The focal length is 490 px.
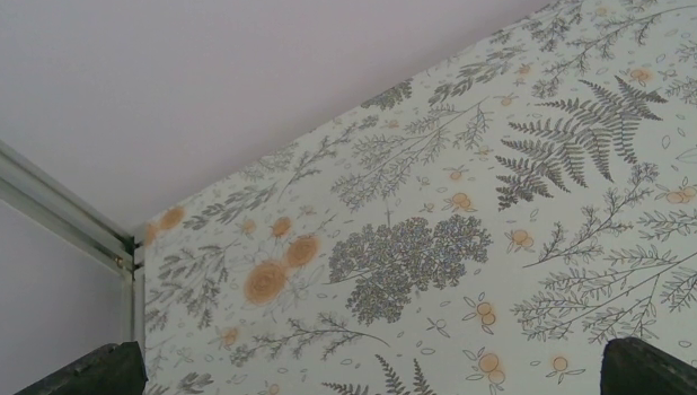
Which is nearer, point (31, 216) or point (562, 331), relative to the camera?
point (562, 331)

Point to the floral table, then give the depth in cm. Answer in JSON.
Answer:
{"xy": [557, 148], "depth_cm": 38.2}

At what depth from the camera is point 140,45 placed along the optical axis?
0.423 metres

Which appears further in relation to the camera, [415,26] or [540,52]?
[415,26]

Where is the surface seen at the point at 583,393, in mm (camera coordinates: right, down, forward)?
(137, 113, 279)

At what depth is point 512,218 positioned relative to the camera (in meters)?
0.363

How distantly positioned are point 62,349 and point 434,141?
0.369 meters

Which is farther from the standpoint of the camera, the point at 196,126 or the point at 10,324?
the point at 196,126

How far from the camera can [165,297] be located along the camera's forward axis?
0.455m

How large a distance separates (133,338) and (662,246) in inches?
17.31

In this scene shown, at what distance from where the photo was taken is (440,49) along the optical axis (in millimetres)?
506

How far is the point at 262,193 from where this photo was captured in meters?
0.486

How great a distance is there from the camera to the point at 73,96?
1.427ft

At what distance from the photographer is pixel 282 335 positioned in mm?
382

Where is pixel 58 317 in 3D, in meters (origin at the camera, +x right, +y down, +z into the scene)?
(-0.255, 0.105, 0.433)

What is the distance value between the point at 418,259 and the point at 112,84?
1.017 feet

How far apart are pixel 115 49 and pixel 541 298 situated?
0.393 metres

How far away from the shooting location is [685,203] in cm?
31.8
